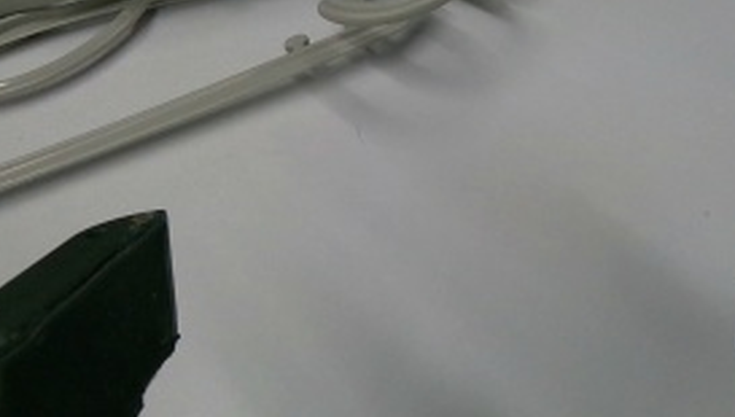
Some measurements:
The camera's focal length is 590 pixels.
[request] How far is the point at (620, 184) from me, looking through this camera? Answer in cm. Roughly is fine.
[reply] 19 centimeters.
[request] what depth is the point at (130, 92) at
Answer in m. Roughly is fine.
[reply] 0.25 meters.
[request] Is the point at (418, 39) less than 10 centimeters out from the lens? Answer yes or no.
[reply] No.
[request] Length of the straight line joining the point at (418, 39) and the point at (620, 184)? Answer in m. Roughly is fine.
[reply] 0.10 meters.
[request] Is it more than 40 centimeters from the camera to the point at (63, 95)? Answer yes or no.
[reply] No.
